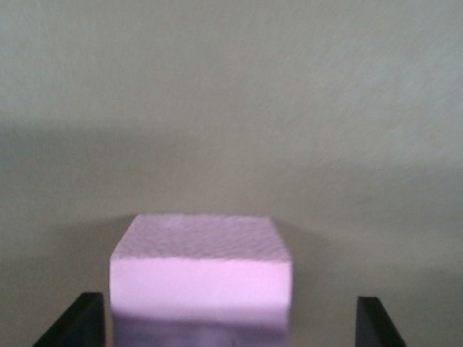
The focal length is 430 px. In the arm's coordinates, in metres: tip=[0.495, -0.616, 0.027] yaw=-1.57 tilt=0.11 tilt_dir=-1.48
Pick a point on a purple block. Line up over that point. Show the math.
Purple block: pixel (202, 281)
Going straight down, the gripper lands at: (231, 318)
Error right in the picture ≈ -0.010 m
Error up in the picture ≈ 0.026 m
Picture right, in the arm's axes = (cos(yaw), sin(yaw)) = (cos(-1.57), sin(-1.57)) = (0.001, -1.000)
Picture up, in the arm's axes = (-sin(yaw), cos(yaw)) = (1.000, 0.001)
Move = error right × picture right + error up × picture up = -0.010 × (0.001, -1.000) + 0.026 × (1.000, 0.001) = (0.026, 0.010) m
New position = tip + move = (0.495, -0.616) + (0.026, 0.010) = (0.521, -0.606) m
Distance to move = √(0.026² + 0.010²) = 0.028 m
Lined up before the move (within 0.02 m)? 0.028 ≥ 0.02, so no
